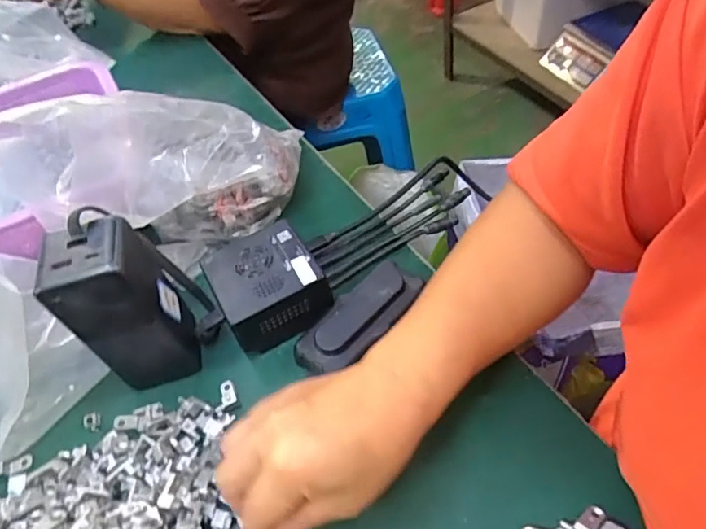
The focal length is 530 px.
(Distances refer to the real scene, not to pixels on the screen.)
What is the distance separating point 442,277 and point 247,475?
6.34 inches

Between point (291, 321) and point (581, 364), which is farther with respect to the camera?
point (581, 364)

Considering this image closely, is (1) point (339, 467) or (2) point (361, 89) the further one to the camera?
(2) point (361, 89)

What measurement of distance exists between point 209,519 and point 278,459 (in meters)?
0.103

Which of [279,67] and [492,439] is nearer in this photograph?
[492,439]

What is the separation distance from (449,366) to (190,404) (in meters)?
0.191

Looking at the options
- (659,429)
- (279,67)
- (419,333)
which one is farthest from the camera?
(279,67)

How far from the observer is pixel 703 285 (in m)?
0.201

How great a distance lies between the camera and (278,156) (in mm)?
458

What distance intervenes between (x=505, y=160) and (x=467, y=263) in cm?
40.8

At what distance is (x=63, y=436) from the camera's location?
15.17 inches

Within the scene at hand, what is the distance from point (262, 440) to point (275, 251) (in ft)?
0.535

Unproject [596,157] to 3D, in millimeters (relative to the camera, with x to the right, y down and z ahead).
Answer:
(119, -52, 260)

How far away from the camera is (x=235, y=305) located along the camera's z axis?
0.380m

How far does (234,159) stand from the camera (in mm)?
441

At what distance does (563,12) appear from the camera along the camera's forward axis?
48.02 inches

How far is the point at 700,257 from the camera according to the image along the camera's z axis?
0.201 m

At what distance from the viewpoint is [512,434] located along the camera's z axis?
34.5cm

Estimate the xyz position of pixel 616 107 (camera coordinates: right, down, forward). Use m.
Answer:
(0.118, -0.070, 0.239)

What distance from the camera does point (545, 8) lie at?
4.008ft

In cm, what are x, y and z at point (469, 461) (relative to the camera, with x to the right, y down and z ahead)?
(7.4, 12.5, 33.7)

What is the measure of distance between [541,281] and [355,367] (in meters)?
0.122

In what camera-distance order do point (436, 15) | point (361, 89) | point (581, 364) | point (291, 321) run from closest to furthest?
point (291, 321) < point (581, 364) < point (361, 89) < point (436, 15)
